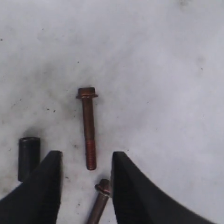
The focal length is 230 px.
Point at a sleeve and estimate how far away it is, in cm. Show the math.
Position in the image: (29, 158)
Opposite edges: (18, 159), (39, 159)
Span in the image = 39 - 18 = 21 px
True span: about 1.7 cm
Depth = focal length * true span / span in the image = 230 * 1.7 / 21 = 18.6 cm
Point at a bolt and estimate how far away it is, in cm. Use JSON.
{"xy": [88, 128], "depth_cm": 19.9}
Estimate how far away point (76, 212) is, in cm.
20.4
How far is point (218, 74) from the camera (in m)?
0.24
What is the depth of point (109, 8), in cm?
21.5
